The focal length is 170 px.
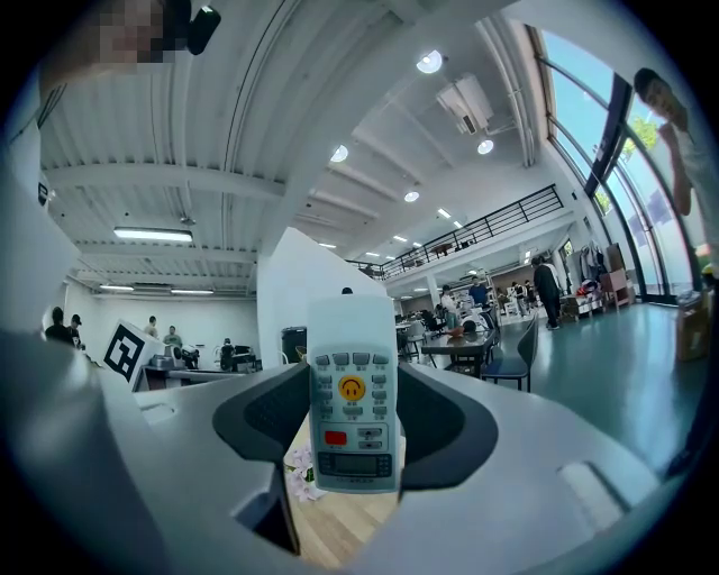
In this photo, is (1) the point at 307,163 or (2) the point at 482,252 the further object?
(2) the point at 482,252

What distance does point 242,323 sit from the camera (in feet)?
14.652

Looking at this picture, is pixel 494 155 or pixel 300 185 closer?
pixel 300 185

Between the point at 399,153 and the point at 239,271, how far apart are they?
5.804 m

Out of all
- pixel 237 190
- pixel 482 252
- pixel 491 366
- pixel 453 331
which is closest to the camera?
pixel 491 366

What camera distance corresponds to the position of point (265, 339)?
2561mm

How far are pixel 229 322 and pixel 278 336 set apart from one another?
9.202 feet

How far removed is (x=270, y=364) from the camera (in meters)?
2.485

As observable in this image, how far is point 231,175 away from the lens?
129.5 cm

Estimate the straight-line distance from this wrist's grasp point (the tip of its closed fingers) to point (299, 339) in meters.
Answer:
3.141

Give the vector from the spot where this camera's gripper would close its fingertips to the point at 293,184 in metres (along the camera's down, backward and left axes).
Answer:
(-1.019, -1.366, 0.616)

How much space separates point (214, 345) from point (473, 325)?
6.059 metres

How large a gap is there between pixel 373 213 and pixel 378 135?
379.7 cm

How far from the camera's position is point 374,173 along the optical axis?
17.742 ft

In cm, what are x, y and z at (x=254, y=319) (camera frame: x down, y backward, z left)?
(111.1, -470.5, 316.1)

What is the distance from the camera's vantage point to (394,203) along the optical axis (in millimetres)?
7106

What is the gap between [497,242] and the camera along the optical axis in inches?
161.90

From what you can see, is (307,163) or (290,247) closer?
(307,163)

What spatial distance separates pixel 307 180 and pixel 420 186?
20.387 ft

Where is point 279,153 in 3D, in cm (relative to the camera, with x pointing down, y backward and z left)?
(-121.2, -127.3, 72.8)

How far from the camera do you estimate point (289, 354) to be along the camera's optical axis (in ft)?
9.156

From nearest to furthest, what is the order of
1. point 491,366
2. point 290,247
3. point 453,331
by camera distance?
point 491,366, point 453,331, point 290,247

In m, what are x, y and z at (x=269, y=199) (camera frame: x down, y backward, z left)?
(-0.904, -1.602, 0.950)

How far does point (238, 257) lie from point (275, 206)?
5.627 feet

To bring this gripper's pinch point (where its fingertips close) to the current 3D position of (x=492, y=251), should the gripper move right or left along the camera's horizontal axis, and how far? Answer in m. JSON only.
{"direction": "right", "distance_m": 4.048}

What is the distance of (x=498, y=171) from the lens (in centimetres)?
382.8

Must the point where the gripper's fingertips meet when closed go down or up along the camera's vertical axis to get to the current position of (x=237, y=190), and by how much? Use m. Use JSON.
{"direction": "up", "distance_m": 0.984}
